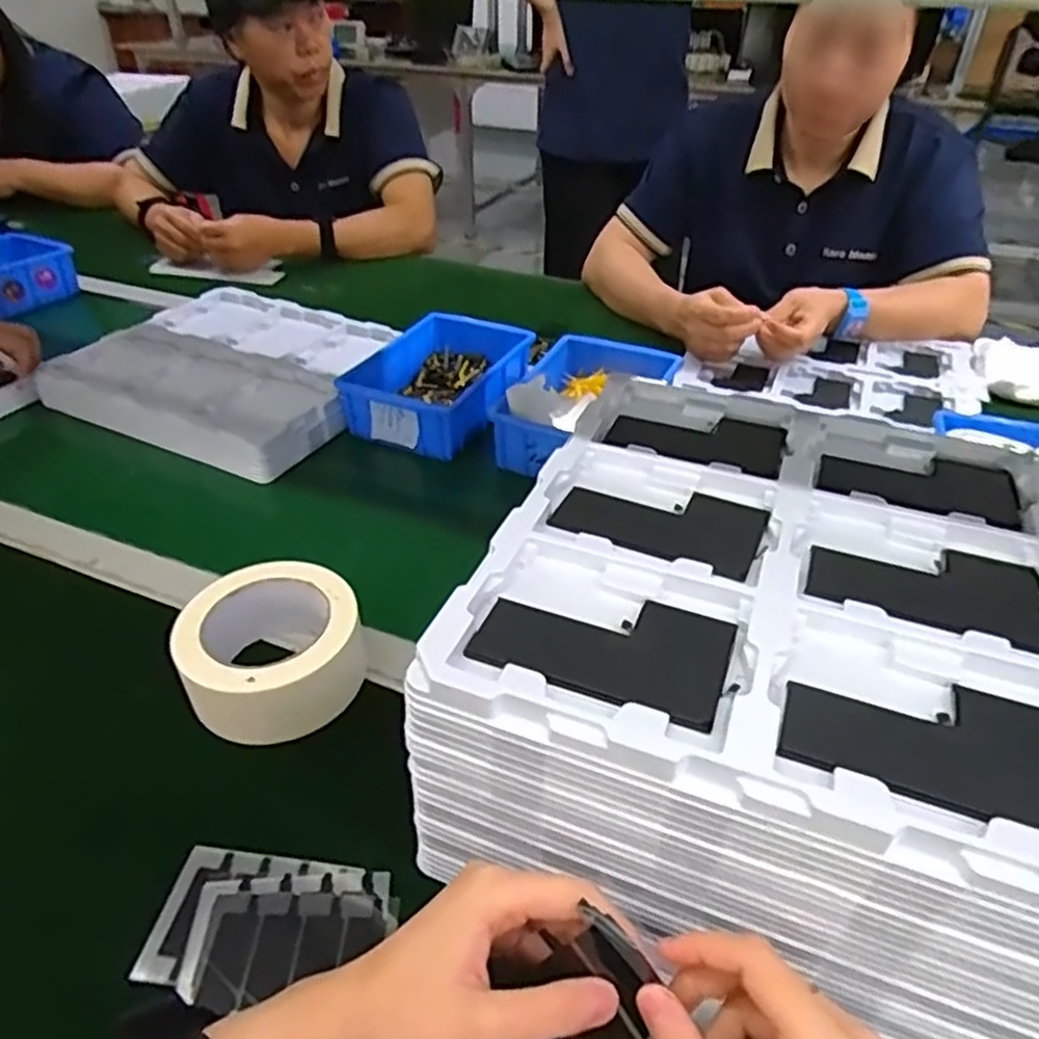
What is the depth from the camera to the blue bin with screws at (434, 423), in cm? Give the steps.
Edges: (339, 378), (522, 378)
Physical span parallel to the image plane: about 19.3 cm
Span in the image = 522 - 339 = 183 px
Focal length: about 740 px
Distance from the camera = focal length * physical span / span in the image = 740 * 19.3 / 183 = 78.0 cm
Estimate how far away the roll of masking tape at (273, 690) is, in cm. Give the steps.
Edges: (169, 655), (367, 655)
Physical span parallel to the image plane: about 12.6 cm
Span in the image = 367 - 169 = 198 px
Distance from the camera = focal length * physical span / span in the image = 740 * 12.6 / 198 = 47.1 cm
